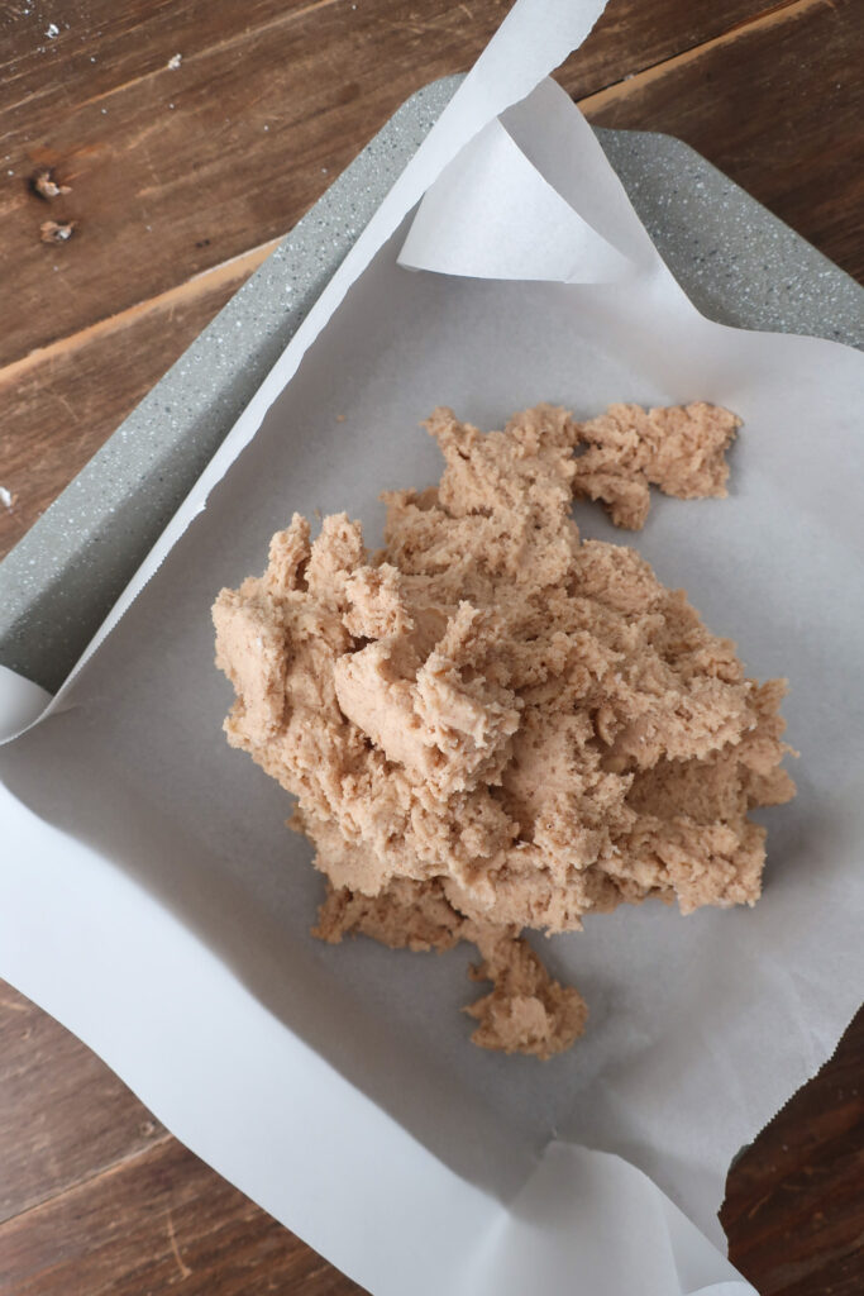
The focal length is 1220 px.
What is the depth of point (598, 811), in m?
0.350
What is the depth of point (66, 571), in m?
0.374
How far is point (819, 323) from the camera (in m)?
0.383
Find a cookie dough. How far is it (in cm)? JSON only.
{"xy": [509, 704], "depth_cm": 33.9}
